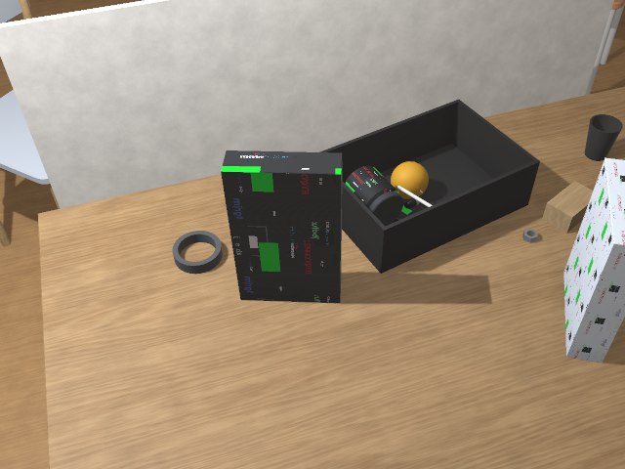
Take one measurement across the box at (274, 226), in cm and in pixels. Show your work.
Real span ≈ 18.9 cm
Edge pixels: (230, 226), (341, 227)
Span in the image = √((341 − 230)² + (227 − 226)²) = 111 px
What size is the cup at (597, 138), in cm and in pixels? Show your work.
Real span ≈ 10.3 cm
Edge pixels: (588, 157), (610, 115)
Span in the image = √((610 − 588)² + (157 − 115)²) = 47 px
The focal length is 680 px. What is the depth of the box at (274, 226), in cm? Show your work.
Depth = focal length × real span / span in the image = 680 × 18.9 / 111 = 115.8 cm
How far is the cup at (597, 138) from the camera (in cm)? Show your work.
Depth = focal length × real span / span in the image = 680 × 10.3 / 47 = 149.0 cm
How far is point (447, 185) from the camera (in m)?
1.508
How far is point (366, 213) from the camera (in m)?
1.286
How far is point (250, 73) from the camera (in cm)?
176.8
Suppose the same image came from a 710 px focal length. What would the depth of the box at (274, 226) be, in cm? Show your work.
Depth = focal length × real span / span in the image = 710 × 18.9 / 111 = 120.9 cm
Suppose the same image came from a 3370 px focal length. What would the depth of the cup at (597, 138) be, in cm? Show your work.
Depth = focal length × real span / span in the image = 3370 × 10.3 / 47 = 738.5 cm
